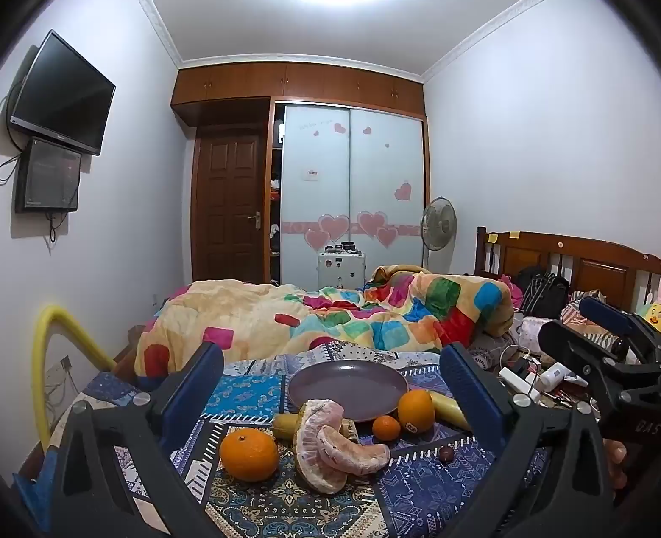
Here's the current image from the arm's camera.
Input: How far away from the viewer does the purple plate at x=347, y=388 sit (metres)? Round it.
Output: 0.42 m, roughly.
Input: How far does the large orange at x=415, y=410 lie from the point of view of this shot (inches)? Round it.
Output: That's 11 in.
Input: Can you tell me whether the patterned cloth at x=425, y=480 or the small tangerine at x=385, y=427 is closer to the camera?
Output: The patterned cloth, by the look of it.
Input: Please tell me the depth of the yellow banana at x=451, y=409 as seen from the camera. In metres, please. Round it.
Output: Estimated at 0.30 m.
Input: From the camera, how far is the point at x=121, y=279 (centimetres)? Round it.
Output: The camera is 135 cm from the point at x=121, y=279.
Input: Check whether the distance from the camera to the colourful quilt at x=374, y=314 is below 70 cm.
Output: no
